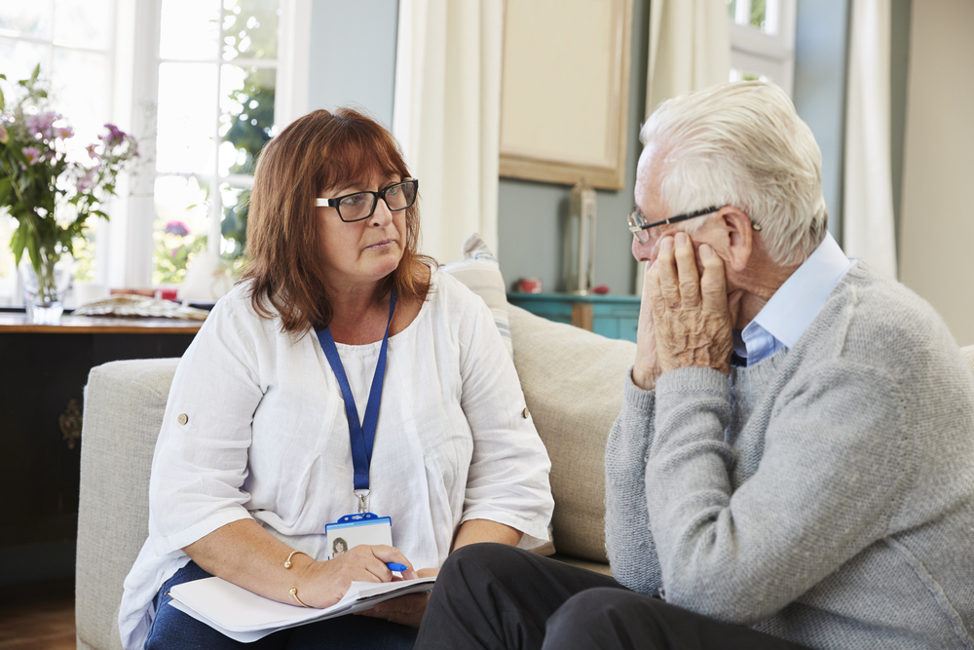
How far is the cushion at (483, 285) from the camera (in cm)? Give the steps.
Edge pixels: (441, 267), (512, 357)
True span: about 26.7 cm
Span in pixels = sqrt((512 - 441)^2 + (357 - 267)^2) = 115 px
Focal length: about 830 px
Depth = focal length * true span / span in pixels = 830 * 26.7 / 115 = 192.7 cm
